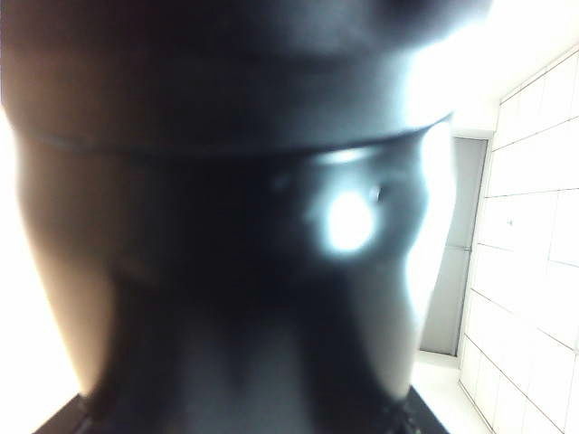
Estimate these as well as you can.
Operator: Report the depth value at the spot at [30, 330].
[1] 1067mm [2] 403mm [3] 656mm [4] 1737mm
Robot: 2
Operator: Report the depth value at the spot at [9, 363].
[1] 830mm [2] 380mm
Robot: 2
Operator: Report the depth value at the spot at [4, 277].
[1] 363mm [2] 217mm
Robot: 1
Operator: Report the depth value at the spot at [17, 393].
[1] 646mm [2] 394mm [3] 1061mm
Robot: 2
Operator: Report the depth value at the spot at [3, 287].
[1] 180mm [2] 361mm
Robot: 2
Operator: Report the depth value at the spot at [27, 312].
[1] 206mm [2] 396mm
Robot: 2
